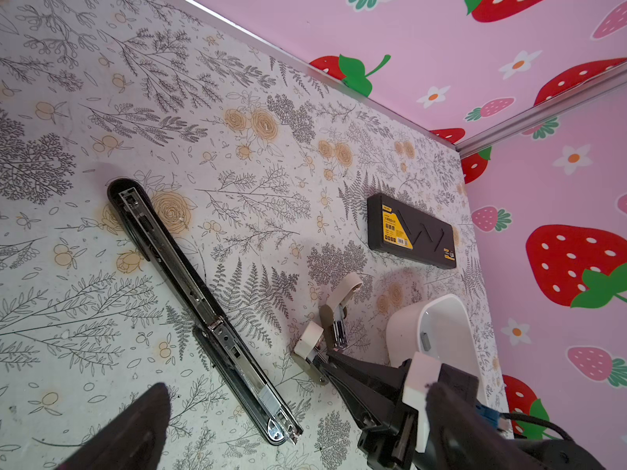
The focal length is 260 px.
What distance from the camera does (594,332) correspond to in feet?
1.92

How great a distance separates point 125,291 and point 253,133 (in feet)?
0.74

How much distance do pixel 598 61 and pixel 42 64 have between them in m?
0.89

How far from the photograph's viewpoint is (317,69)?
47.3 centimetres

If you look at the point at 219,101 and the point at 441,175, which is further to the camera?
the point at 441,175

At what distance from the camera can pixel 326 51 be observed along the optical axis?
0.45 m

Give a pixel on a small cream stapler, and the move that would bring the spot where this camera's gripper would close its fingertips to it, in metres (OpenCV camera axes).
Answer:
(345, 289), offset (0.043, 0.006, 0.217)

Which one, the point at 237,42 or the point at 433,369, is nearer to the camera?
the point at 433,369

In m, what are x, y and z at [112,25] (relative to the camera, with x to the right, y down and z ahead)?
(-0.204, -0.198, 0.264)

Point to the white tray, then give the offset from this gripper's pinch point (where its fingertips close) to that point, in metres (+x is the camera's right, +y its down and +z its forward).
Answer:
(403, 321), offset (0.138, 0.067, 0.300)

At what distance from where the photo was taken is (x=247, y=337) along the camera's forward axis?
0.922 ft

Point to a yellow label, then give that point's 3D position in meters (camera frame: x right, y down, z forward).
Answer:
[395, 228], at (0.136, -0.008, 0.450)

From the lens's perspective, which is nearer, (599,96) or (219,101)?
(219,101)

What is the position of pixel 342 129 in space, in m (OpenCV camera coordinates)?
(0.048, -0.168, 0.460)

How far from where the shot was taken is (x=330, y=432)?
321mm

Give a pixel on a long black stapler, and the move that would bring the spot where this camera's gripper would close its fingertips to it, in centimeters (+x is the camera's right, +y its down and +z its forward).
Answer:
(196,293), offset (-10.2, -0.5, 14.2)

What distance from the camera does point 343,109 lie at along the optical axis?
1.547 feet

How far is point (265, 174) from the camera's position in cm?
34.1

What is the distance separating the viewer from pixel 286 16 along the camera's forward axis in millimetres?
388

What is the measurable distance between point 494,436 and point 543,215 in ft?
2.60

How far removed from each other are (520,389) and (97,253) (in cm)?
90.9
